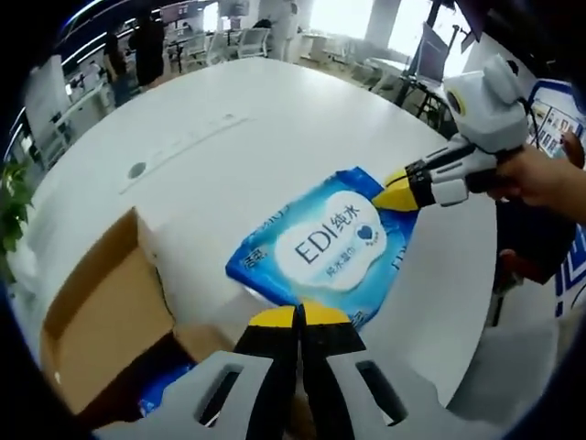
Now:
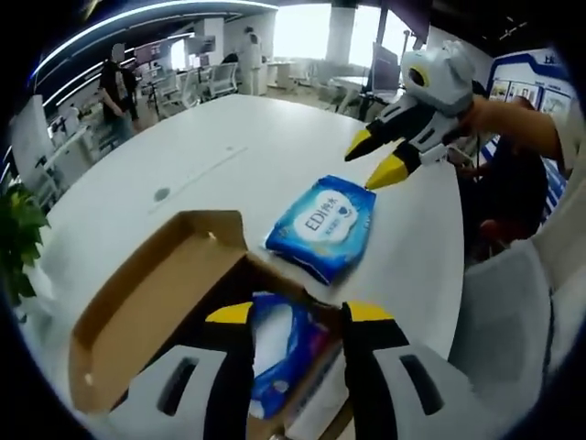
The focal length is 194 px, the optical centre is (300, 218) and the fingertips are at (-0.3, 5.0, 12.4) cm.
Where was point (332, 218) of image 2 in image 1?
[345, 245]
